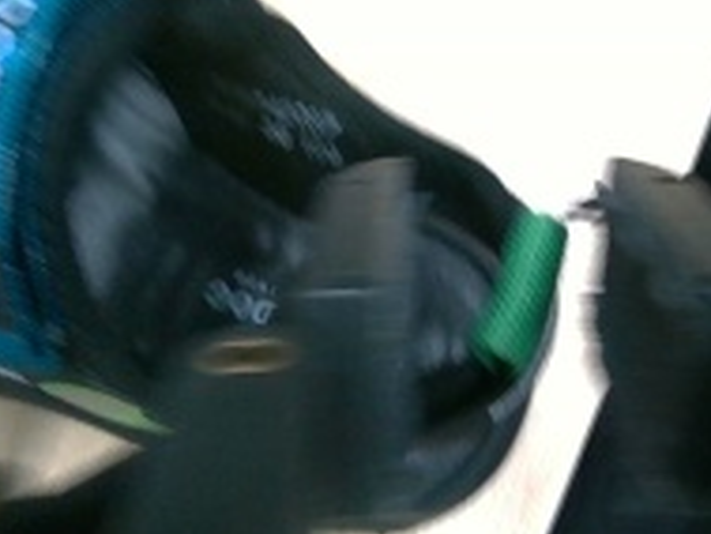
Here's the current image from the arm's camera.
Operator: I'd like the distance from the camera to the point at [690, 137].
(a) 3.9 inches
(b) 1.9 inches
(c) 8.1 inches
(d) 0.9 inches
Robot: c
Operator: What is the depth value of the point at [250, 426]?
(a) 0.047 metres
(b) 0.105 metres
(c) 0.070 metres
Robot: c
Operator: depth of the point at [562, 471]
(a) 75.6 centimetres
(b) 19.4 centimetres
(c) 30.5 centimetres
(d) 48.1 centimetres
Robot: b
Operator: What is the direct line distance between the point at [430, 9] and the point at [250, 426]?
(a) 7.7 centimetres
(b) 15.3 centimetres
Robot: b
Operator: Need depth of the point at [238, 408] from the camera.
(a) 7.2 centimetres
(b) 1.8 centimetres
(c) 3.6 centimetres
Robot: a
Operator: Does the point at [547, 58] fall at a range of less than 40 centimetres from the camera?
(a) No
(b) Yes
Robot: b
